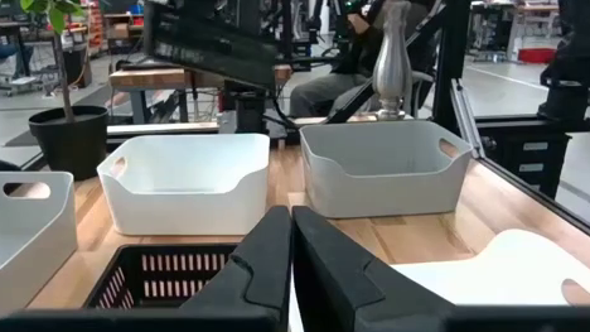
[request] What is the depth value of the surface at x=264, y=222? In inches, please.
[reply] I'd say 3.6 in.
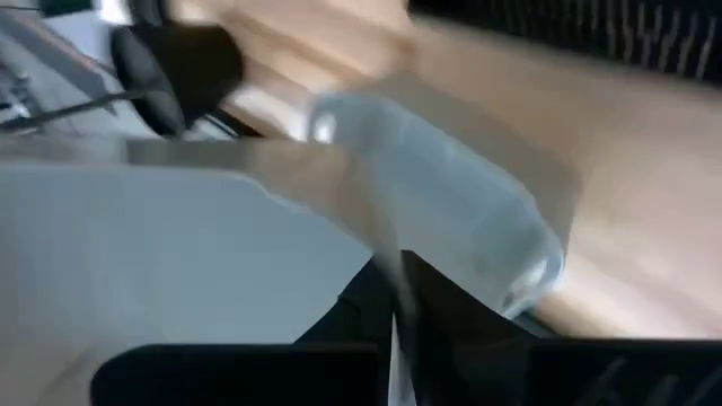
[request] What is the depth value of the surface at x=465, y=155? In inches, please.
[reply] I'd say 10.9 in.
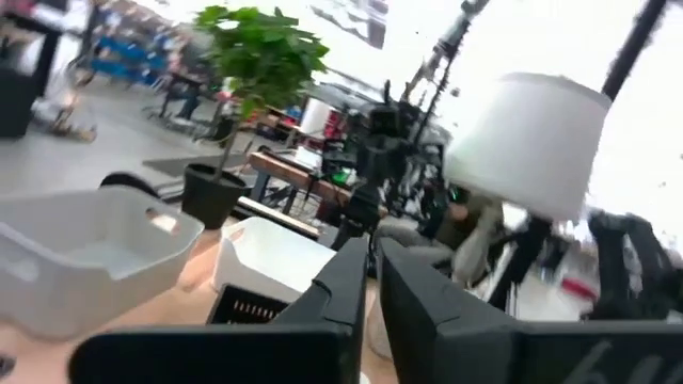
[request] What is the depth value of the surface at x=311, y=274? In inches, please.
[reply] I'd say 23.1 in.
